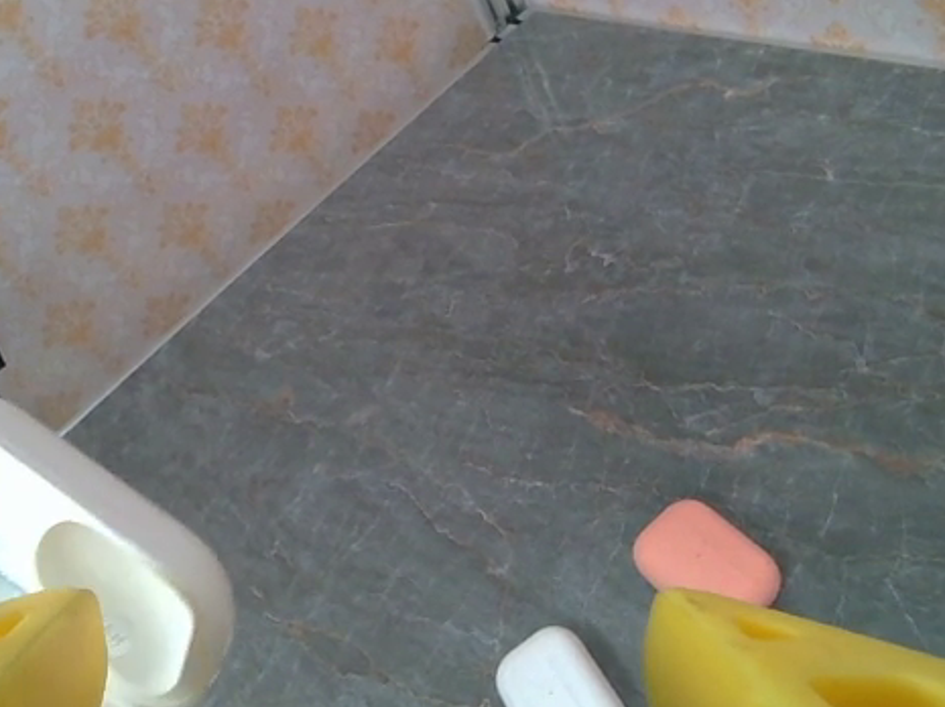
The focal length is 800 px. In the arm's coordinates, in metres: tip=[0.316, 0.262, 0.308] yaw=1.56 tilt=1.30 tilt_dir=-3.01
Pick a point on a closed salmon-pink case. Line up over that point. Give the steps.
Closed salmon-pink case: pixel (706, 551)
Spot straight below the gripper: below the picture
Error right in the picture ≈ 0.028 m
Error up in the picture ≈ 0.140 m
Picture right, in the arm's axes = (cos(yaw), sin(yaw)) = (cos(1.56), sin(1.56)) = (0.011, 1.000)
Picture up, in the arm's axes = (-sin(yaw), cos(yaw)) = (-1.000, 0.011)
Move = error right · picture right + error up · picture up = 0.028 · (0.011, 1.000) + 0.140 · (-1.000, 0.011) = (-0.140, 0.030) m
Target = tip + move = (0.316, 0.262) + (-0.140, 0.030) = (0.176, 0.292) m
Distance to move = √((-0.140)² + 0.030²) = 0.143 m
Already lined up (within 0.02 m)? 0.143 ≥ 0.02, so no
